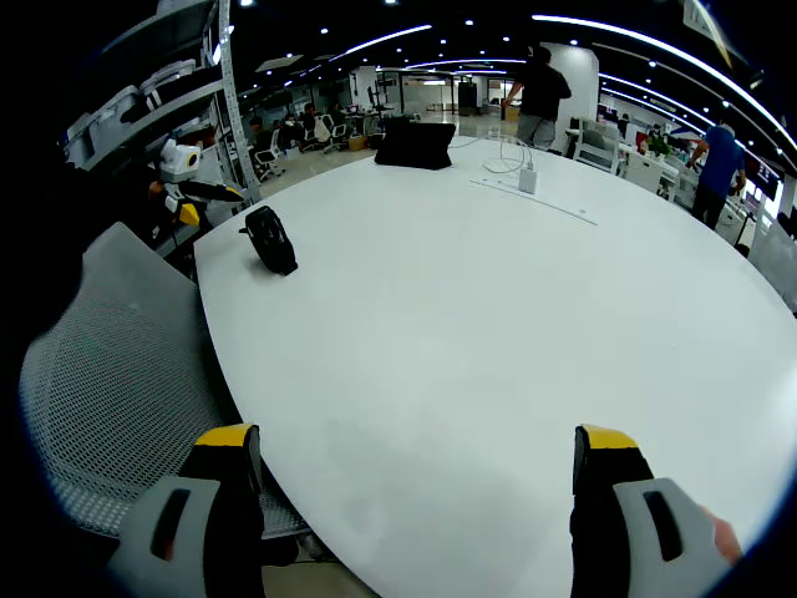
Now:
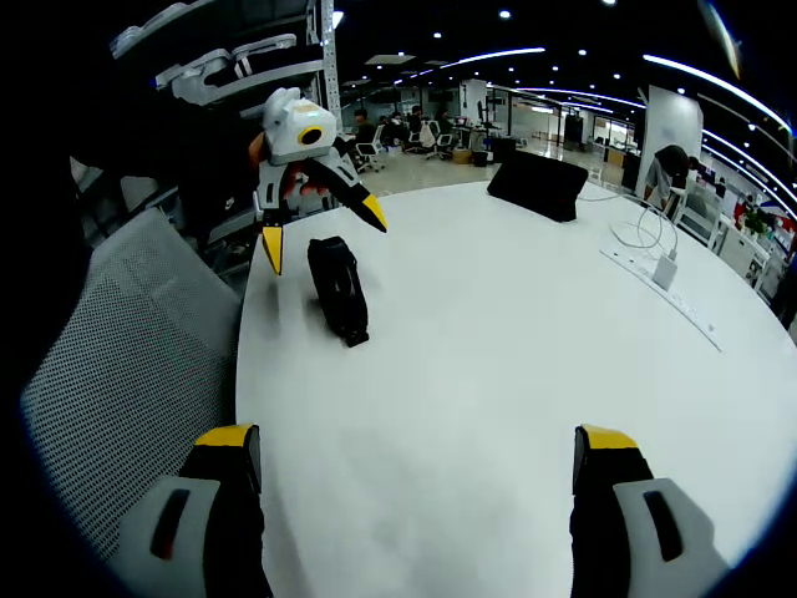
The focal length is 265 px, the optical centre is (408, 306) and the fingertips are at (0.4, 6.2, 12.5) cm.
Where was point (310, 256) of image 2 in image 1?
[248, 223]
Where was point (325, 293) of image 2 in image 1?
[263, 243]
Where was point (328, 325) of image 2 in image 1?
[267, 272]
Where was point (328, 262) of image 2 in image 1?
[260, 221]
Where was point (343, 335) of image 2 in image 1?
[279, 271]
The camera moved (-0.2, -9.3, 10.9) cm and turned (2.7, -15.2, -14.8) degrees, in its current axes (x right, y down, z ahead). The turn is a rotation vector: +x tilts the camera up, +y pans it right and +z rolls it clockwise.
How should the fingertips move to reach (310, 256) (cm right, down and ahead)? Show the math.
Match in image 1: (248, 223)
Lens distortion: too large to triangulate
Depth ≈ 25.0 cm
Right of the camera ≈ -9.9 cm
Down from the camera ≈ -5.1 cm
Offset = (right, down, depth) − fingertips = (-9.9, -5.1, 25.0) − (0.4, 6.2, 12.5) = (-10.3, -11.3, 12.5) cm
Is that point where the fingertips would close? no
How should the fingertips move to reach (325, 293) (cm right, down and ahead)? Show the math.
Match in image 1: (263, 243)
Lens distortion: too large to triangulate
Depth ≈ 24.7 cm
Right of the camera ≈ -8.0 cm
Down from the camera ≈ -1.2 cm
Offset = (right, down, depth) − fingertips = (-8.0, -1.2, 24.7) − (0.4, 6.2, 12.5) = (-8.4, -7.4, 12.2) cm
Is that point where the fingertips would close? no
